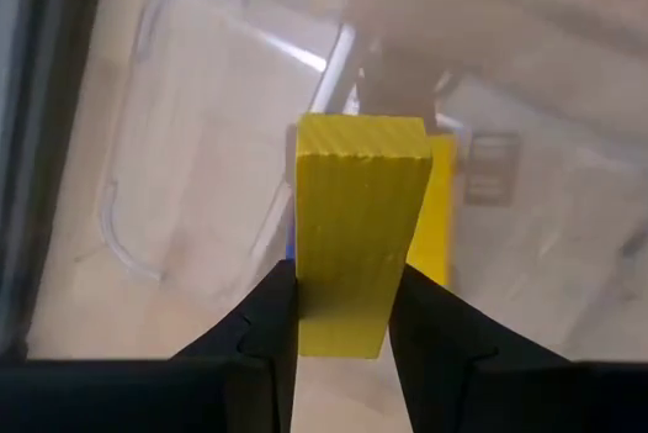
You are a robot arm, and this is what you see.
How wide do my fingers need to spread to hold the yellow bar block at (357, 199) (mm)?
22mm
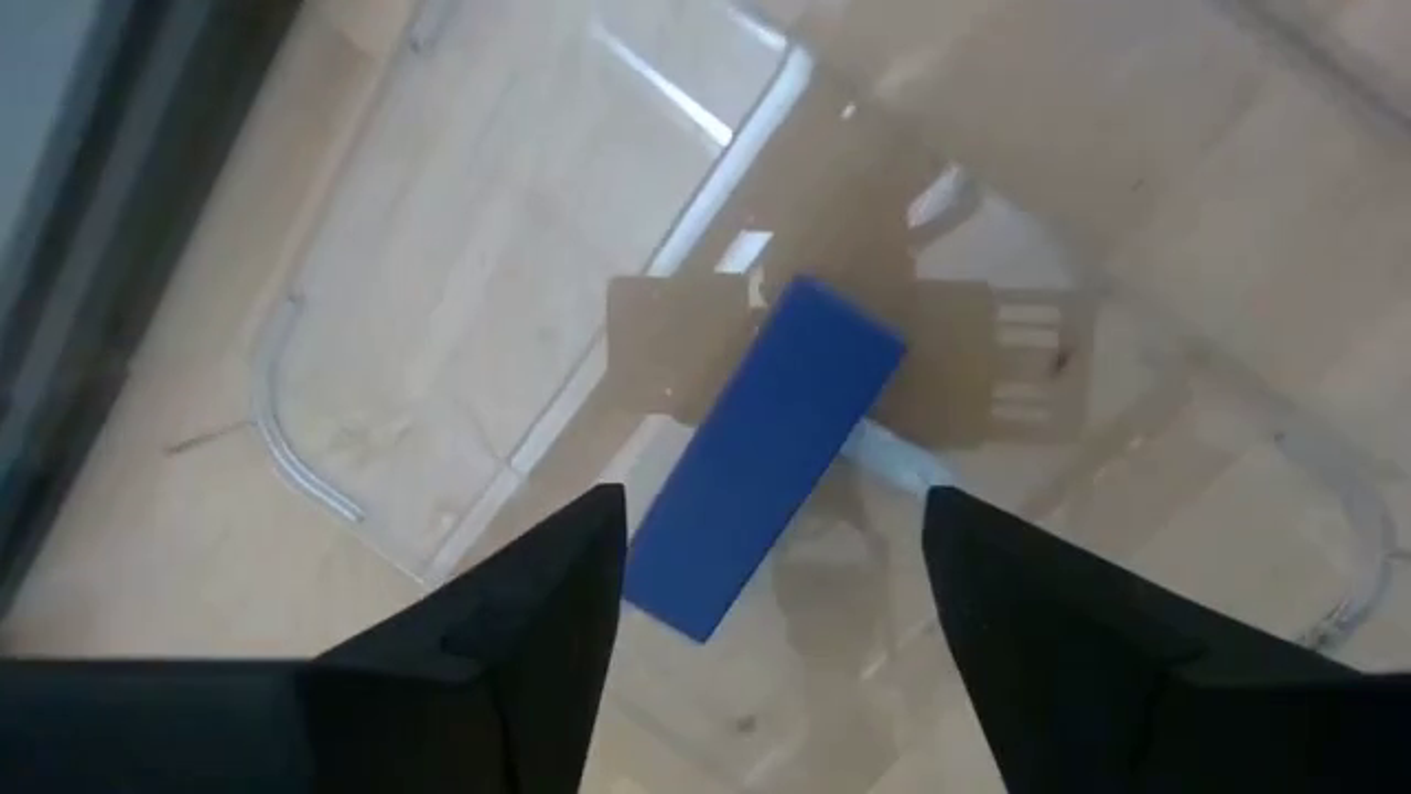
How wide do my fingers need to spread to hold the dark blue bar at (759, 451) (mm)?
24mm
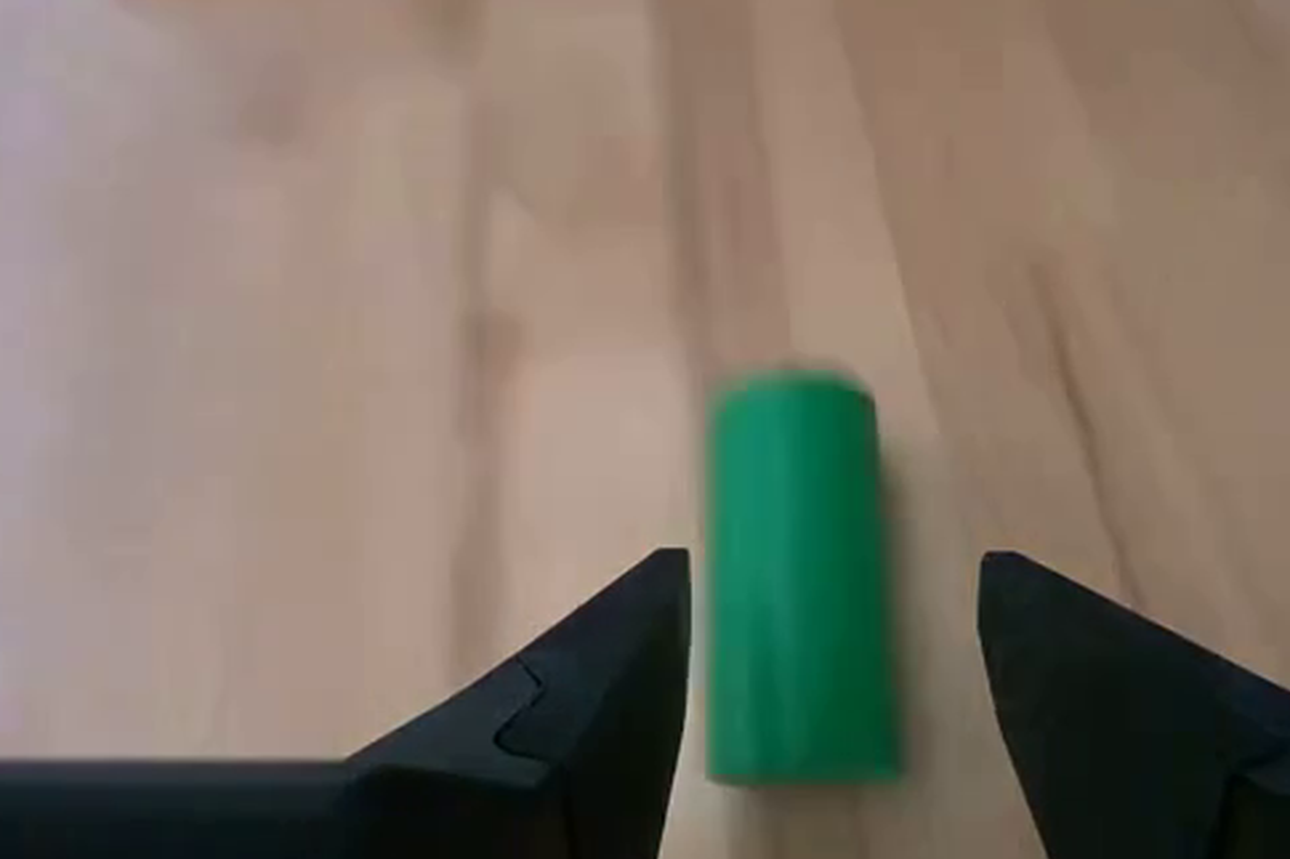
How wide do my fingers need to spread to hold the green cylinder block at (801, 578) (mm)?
29mm
